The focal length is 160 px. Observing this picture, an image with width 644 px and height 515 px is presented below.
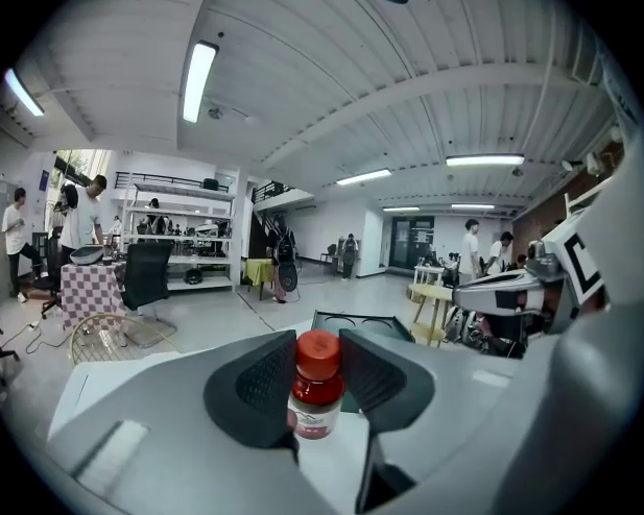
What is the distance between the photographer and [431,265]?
409.2cm

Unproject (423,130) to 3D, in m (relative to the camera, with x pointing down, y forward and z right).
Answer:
(-2.026, 1.865, 1.619)

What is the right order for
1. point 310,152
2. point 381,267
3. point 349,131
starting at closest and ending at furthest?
point 349,131
point 310,152
point 381,267

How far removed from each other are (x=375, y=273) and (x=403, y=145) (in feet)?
16.13

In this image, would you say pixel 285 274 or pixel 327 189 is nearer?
pixel 285 274

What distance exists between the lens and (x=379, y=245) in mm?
6177

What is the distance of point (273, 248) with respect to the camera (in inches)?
105.82

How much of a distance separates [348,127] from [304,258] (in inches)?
213.09

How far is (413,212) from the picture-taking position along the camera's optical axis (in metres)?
5.61

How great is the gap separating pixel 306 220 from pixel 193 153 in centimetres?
476.1

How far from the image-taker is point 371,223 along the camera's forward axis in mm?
5608

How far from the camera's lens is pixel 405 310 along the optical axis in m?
2.86

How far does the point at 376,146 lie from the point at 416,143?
753 mm

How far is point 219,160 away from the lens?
2.84 meters

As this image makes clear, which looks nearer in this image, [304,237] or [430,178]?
[430,178]

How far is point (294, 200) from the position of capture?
6.00 metres

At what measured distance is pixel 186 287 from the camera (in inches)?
91.60

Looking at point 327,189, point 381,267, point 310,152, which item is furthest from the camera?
point 381,267

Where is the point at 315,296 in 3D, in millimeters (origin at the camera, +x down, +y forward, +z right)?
(834, 3313, -133)

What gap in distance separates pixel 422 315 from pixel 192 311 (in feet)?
12.34

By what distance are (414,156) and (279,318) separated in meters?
3.90

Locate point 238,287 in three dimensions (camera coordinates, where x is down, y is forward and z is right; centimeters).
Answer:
(66.0, 323.5, -183.8)

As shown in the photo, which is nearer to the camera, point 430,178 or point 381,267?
point 430,178
